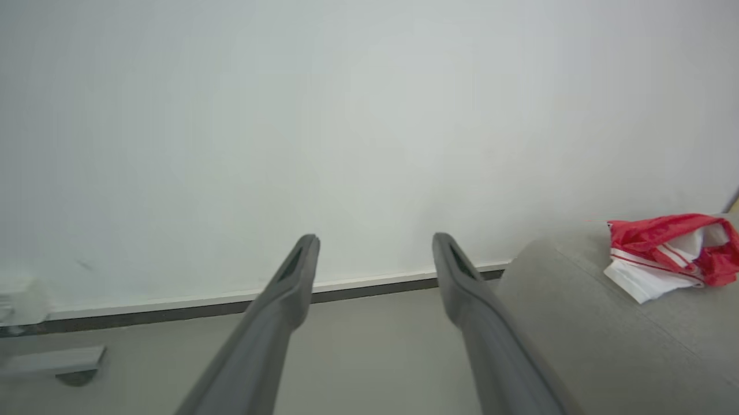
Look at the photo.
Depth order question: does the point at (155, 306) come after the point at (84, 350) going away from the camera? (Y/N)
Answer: Y
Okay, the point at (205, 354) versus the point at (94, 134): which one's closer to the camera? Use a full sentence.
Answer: Looking at the point at (205, 354) and the point at (94, 134), the camera sits closer to the point at (94, 134).
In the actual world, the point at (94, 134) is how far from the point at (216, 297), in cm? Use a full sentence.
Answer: Taking depth into account, the point at (94, 134) and the point at (216, 297) are 41 centimetres apart.
